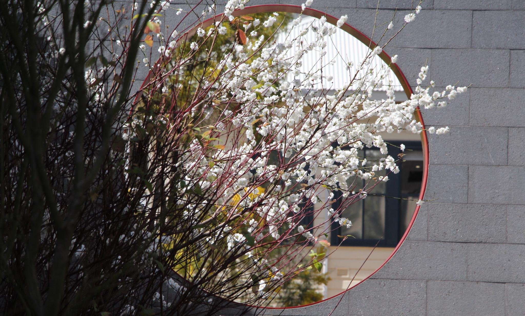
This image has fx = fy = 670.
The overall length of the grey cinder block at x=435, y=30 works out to 0.45 meters.
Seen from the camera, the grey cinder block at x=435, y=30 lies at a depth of 3.76 meters.
